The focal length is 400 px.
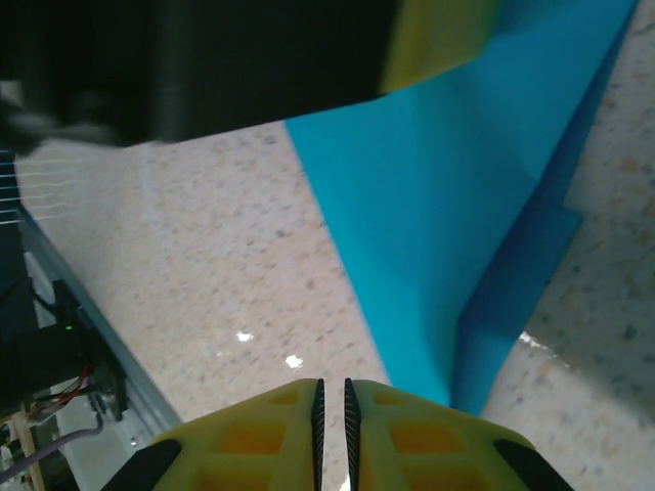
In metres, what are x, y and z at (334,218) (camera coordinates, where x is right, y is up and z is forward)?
(0.002, 0.011, 0.141)

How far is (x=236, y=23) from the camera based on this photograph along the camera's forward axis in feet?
0.178

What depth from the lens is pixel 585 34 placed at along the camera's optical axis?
0.259 feet

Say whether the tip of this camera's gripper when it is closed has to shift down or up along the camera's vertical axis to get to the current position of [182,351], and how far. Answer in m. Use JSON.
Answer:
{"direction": "down", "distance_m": 0.033}

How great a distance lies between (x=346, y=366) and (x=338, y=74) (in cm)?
11.7

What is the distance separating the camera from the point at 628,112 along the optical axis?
0.254 feet

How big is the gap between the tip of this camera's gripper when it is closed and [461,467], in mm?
41

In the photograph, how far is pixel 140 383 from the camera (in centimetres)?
35.0

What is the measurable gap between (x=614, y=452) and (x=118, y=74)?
12.8 centimetres

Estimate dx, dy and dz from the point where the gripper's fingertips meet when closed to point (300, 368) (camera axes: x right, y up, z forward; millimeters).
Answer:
(-14, -17, 81)

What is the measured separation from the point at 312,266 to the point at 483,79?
8.7 centimetres

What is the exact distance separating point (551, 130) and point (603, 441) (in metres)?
0.074

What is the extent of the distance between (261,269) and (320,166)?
0.199ft

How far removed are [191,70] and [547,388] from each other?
0.346 ft

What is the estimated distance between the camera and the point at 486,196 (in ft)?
0.331

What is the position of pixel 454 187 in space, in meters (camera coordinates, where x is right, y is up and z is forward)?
(0.033, 0.016, 0.106)

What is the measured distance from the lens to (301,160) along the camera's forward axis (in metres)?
0.146

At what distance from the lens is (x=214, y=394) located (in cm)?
24.4

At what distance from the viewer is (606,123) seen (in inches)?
3.16

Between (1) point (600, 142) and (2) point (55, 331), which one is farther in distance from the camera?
(2) point (55, 331)

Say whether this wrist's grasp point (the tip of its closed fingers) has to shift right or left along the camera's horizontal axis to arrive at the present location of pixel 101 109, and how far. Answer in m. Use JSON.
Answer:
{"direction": "left", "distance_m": 0.036}

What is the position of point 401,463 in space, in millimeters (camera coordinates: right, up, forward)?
(10, -30, 56)

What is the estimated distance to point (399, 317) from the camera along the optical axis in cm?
13.0

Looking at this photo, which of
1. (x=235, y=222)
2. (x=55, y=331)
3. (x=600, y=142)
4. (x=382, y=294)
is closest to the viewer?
(x=600, y=142)

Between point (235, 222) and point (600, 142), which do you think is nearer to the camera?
point (600, 142)

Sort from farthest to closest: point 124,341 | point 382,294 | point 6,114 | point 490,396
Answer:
point 124,341, point 382,294, point 490,396, point 6,114

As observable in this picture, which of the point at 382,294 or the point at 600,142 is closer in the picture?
the point at 600,142
